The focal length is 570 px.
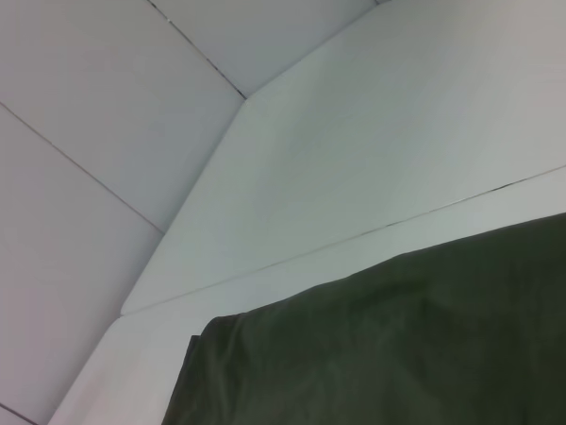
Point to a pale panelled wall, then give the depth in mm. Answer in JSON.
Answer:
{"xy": [126, 99], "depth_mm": 1096}

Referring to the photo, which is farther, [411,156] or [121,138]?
[121,138]

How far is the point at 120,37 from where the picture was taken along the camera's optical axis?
110.7 cm

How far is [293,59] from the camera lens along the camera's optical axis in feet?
3.842

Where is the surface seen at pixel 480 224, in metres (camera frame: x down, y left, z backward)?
(0.009, -0.153, -0.443)

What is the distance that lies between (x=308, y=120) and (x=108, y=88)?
41.4 centimetres

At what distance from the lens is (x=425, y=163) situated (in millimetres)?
560

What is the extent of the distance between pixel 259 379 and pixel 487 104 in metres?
0.337

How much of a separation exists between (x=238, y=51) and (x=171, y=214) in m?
0.367

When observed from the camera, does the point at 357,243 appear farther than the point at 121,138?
No

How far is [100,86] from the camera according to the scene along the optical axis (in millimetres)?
1064

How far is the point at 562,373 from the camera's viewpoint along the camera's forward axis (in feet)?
1.006

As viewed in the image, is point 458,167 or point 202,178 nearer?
point 458,167

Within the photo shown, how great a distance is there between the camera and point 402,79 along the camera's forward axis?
0.740m

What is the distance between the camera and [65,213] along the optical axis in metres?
0.991

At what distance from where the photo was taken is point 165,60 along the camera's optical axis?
1.166 m

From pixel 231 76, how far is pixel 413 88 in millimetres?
627

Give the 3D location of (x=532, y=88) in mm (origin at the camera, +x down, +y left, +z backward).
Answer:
(-111, -223, -514)
